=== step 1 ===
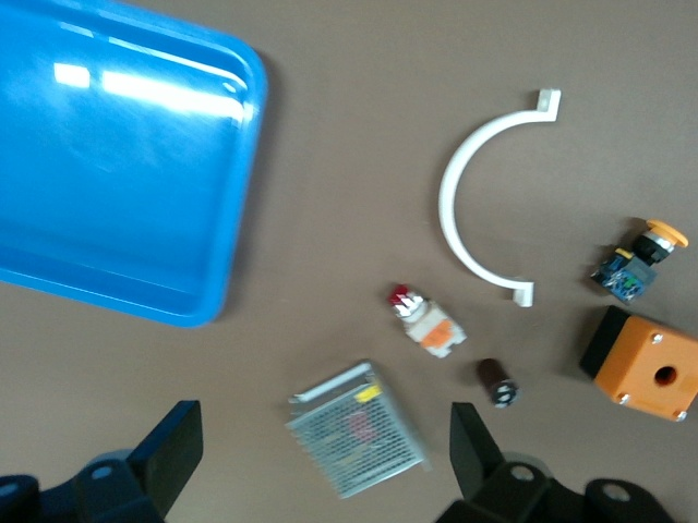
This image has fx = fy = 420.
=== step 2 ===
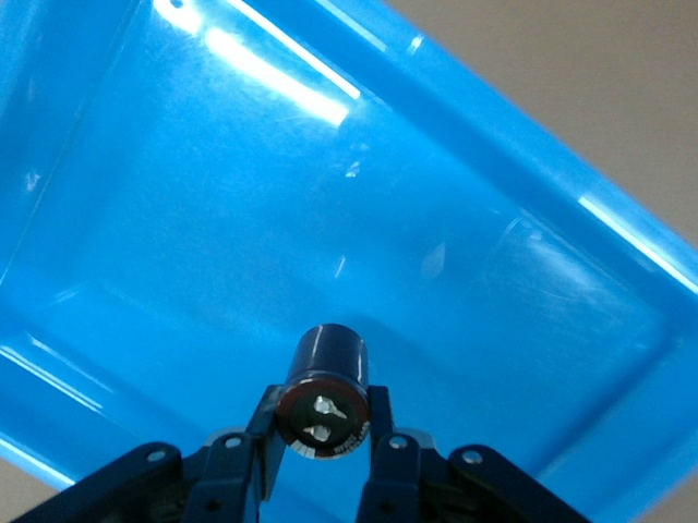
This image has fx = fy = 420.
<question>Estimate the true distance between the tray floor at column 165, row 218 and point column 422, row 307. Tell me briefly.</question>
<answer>Estimated: 12.8 cm.</answer>
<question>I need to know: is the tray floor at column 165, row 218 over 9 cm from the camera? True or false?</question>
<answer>true</answer>
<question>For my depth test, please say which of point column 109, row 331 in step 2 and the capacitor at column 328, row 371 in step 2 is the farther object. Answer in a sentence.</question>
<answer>That's point column 109, row 331 in step 2.</answer>
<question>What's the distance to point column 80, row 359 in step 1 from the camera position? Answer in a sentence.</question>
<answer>Its depth is about 44.8 cm.</answer>
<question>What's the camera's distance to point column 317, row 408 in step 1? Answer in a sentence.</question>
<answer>It's 42.2 cm away.</answer>
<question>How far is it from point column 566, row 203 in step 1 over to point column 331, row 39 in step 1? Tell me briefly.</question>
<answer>Roughly 26.4 cm.</answer>
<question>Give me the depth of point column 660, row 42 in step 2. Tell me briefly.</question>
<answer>Close to 16.6 cm.</answer>
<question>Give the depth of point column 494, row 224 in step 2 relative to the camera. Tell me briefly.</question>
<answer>Close to 18.8 cm.</answer>
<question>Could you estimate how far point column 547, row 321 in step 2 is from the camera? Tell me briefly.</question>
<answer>19.9 cm from the camera.</answer>
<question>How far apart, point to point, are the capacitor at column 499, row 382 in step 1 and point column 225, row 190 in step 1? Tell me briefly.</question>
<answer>Somewhere around 31.9 cm.</answer>
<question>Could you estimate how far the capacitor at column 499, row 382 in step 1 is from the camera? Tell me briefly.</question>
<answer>Maybe 40.3 cm.</answer>
